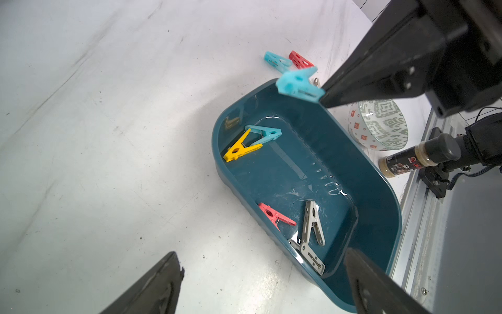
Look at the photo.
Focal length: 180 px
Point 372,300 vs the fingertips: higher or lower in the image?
lower
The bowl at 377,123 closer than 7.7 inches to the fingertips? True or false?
false
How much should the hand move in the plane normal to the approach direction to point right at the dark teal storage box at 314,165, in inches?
3.7 right; 2.0 down
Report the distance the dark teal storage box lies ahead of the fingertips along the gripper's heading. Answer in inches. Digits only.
7.2
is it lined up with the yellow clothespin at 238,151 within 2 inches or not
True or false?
true
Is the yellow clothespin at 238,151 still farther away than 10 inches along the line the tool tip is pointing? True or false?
false
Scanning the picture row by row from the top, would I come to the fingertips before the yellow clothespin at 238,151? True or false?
false
